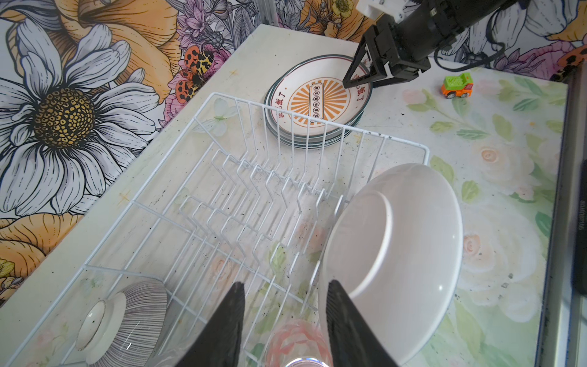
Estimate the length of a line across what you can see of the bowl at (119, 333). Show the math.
Physical span: about 9.4 cm
Opposite edges: (87, 314), (160, 332)
Apparent span = sqrt((160 - 87)^2 + (332 - 314)^2) = 75 px
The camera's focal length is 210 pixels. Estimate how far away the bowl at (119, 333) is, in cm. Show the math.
Depth = focal length * physical span / apparent span = 210 * 9.4 / 75 = 26.3 cm
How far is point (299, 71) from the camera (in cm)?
44.9
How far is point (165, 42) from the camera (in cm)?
45.6
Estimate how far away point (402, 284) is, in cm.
14.6
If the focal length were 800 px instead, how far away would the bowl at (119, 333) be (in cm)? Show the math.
Depth = focal length * physical span / apparent span = 800 * 9.4 / 75 = 100.3 cm
